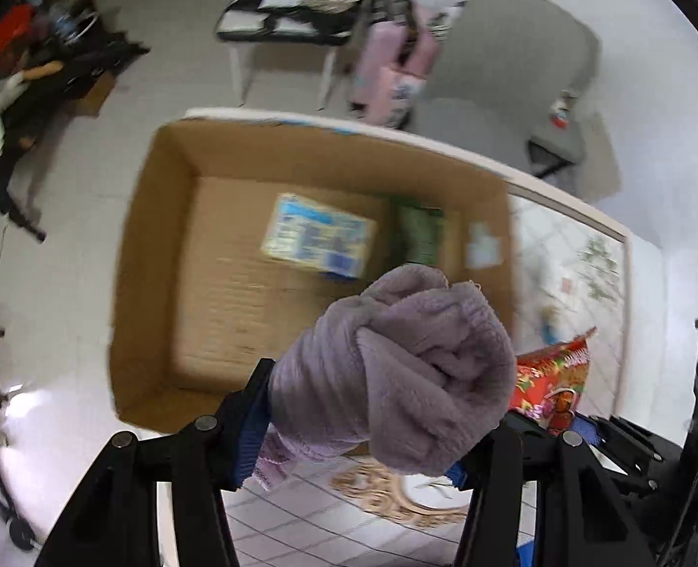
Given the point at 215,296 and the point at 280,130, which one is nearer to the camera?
the point at 280,130

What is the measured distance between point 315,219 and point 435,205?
15.0 centimetres

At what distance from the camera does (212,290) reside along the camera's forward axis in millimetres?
289

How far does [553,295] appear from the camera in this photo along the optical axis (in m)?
0.385

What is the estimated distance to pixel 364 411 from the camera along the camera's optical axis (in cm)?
7.7

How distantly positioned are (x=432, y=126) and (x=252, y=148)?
61.9 cm

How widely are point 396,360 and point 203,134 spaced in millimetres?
250

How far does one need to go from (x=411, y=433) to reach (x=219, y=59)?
5.154 feet

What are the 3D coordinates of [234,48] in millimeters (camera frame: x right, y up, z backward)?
(-383, 796, -734)

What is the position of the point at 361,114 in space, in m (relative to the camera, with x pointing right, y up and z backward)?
(0.053, 0.696, -1.098)

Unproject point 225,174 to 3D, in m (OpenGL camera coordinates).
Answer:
(-0.133, 0.118, -0.293)

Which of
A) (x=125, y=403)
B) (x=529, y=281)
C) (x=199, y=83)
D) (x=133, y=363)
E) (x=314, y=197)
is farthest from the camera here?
(x=199, y=83)

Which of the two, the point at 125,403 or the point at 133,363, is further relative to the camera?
the point at 133,363

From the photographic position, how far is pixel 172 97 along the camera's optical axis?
96.5cm

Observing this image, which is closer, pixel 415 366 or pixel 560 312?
pixel 415 366

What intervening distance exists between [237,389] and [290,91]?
121.0 cm

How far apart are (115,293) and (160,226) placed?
0.274 ft

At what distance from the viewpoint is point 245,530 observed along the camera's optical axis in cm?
27.4

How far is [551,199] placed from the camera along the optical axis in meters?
0.402

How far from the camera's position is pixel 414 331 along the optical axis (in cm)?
7.5

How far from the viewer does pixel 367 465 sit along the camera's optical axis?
31.3 cm

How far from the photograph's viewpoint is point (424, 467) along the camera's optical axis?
67mm

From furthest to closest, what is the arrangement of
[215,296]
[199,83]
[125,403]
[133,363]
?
1. [199,83]
2. [215,296]
3. [133,363]
4. [125,403]
